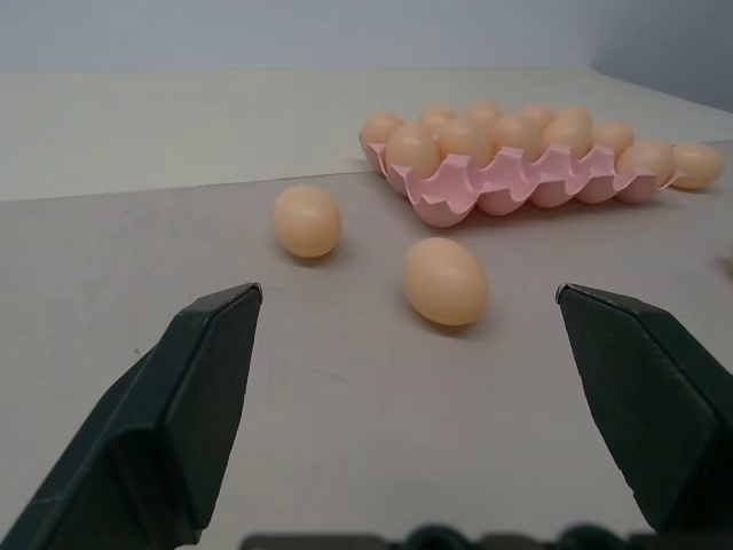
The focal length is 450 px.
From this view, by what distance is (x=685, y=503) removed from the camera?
65mm

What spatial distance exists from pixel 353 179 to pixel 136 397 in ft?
1.029

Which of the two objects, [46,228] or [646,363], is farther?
[46,228]

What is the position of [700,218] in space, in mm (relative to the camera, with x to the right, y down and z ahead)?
(266, -46, 355)

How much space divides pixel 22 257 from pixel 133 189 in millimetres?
92

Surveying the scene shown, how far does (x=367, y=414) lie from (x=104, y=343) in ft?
0.379

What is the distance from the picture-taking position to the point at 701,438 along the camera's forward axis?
61 mm

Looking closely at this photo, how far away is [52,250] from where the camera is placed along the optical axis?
242 mm

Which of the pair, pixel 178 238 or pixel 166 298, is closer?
pixel 166 298

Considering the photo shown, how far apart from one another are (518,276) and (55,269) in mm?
251

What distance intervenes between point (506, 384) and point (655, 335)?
0.129 m

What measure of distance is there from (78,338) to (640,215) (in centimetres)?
38.0

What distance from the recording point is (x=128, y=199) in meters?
0.297

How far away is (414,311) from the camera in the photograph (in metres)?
0.232

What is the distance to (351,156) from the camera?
40.1 cm

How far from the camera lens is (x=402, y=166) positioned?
0.311 meters

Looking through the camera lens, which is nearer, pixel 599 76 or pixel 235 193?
pixel 235 193

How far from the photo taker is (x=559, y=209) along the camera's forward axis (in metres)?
0.348

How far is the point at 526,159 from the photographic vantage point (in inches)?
13.19

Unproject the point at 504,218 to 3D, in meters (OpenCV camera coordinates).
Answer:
(0.100, -0.042, 0.327)

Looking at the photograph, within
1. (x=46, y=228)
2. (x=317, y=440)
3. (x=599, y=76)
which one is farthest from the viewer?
(x=599, y=76)

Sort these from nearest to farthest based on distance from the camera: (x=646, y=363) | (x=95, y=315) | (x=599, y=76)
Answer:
1. (x=646, y=363)
2. (x=95, y=315)
3. (x=599, y=76)

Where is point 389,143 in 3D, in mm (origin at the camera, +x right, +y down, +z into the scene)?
(17, -96, 326)
